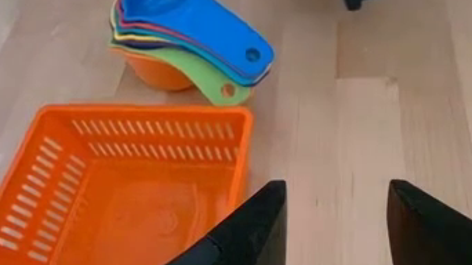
Prompt: What is the separation between the fingertips and the orange basket @ <126, 181> in cm? Answer in JSON.
Response: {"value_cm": 25.8}

